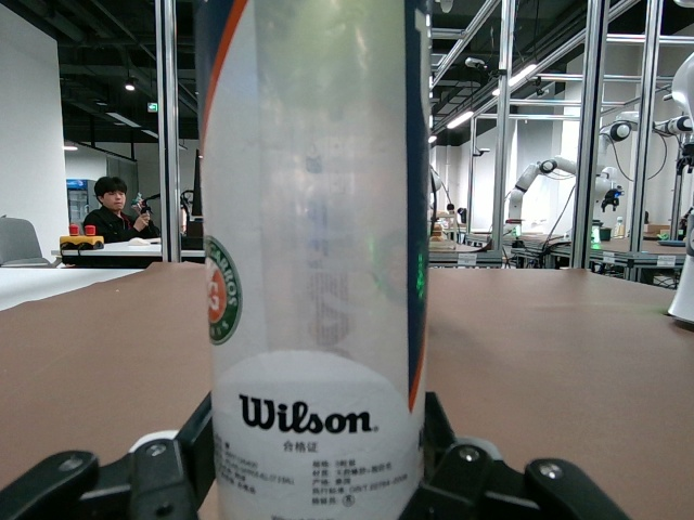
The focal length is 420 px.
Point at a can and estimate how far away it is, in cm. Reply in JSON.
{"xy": [315, 86], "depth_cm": 9.4}
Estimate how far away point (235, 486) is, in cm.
10.9
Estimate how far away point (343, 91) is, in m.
0.095
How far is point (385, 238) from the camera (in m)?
0.102
